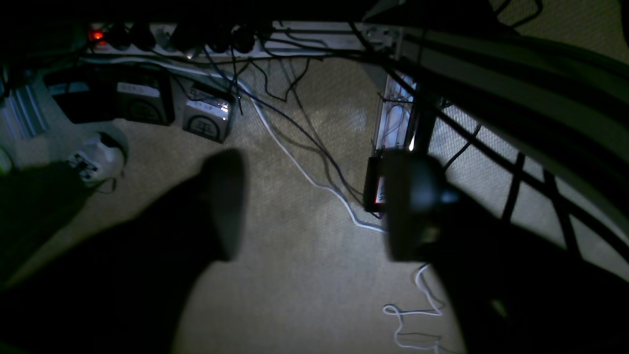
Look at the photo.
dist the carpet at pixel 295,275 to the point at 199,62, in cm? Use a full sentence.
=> The real-world distance between the carpet at pixel 295,275 and the point at 199,62 is approximately 61.6 cm.
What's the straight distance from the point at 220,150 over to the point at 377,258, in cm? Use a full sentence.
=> The distance of the point at 220,150 from the point at 377,258 is about 51.2 cm.
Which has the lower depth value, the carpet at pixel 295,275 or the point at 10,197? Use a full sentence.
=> From the camera's viewpoint, the closer of the carpet at pixel 295,275 and the point at 10,197 is the point at 10,197.
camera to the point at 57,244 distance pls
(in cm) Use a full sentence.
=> The point at 57,244 appears at a camera distance of 80.7 cm.
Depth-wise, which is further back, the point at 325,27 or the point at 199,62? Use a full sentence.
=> Comparing the point at 325,27 with the point at 199,62, the object at greater depth is the point at 199,62.
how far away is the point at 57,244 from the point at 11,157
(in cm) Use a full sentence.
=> The real-world distance between the point at 11,157 and the point at 57,244 is approximately 30.0 cm.
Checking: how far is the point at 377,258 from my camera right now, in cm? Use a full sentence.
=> The z-distance from the camera to the point at 377,258 is 76.2 cm.
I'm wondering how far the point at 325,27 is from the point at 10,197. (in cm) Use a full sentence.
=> From the point at 10,197 to the point at 325,27 it is 69.5 cm.
